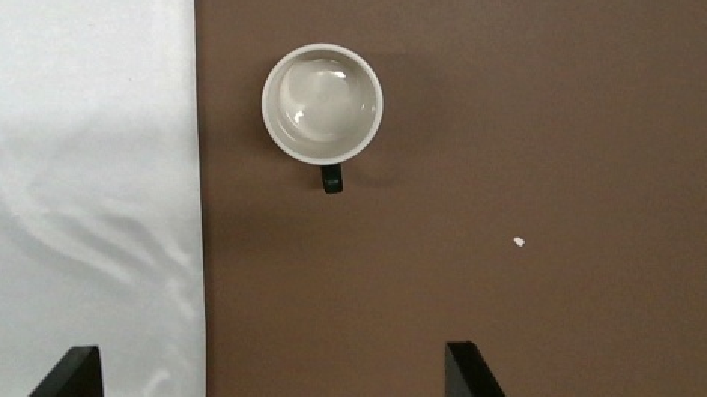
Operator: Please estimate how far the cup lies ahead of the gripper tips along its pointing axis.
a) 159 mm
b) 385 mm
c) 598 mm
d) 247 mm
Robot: b)
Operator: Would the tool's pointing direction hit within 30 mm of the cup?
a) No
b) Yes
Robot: a)
